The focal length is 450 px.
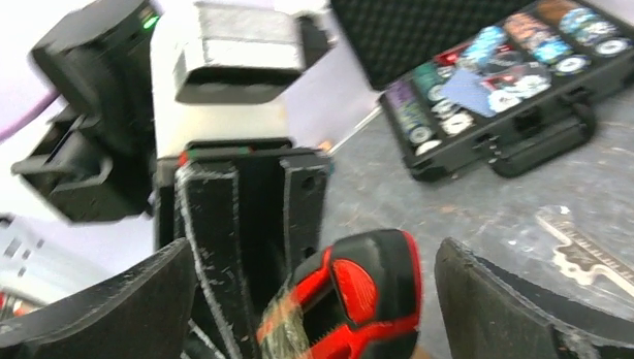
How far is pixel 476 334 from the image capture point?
4.27 inches

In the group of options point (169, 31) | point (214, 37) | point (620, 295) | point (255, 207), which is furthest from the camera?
point (620, 295)

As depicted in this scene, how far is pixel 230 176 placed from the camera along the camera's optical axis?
0.17 meters

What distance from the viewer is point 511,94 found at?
1.937ft

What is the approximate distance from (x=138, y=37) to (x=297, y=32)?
96 millimetres

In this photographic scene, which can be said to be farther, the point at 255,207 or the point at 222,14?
the point at 255,207

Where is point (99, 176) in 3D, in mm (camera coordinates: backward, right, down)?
(-260, -127, -1)

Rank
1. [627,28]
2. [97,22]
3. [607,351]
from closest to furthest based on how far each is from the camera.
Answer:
[607,351] → [97,22] → [627,28]

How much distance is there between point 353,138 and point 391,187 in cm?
16.2

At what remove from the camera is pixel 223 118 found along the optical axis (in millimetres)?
189

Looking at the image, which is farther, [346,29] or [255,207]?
[346,29]

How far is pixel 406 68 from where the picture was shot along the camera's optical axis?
0.75 m

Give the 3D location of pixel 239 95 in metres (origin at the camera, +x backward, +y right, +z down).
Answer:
(-0.178, -0.031, -0.033)

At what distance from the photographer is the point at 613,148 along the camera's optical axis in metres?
0.53

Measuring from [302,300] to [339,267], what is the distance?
0.114ft

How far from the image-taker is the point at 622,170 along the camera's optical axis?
0.50 meters

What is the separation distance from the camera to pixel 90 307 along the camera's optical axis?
3.44 inches

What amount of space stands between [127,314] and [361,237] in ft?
0.19

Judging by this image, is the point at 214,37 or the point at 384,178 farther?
the point at 384,178

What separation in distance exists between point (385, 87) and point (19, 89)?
558 mm

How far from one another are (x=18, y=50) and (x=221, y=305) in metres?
0.63

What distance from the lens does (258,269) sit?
0.19 meters

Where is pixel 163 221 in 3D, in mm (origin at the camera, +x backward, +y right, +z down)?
(-190, -65, 18)
